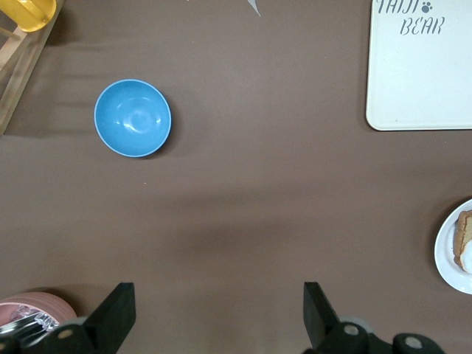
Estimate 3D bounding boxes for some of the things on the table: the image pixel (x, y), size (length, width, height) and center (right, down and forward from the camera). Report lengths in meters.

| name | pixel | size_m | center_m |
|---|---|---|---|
| blue bowl | [132, 117] | [0.134, 0.130, 0.042] | [-0.188, -0.108, 0.534] |

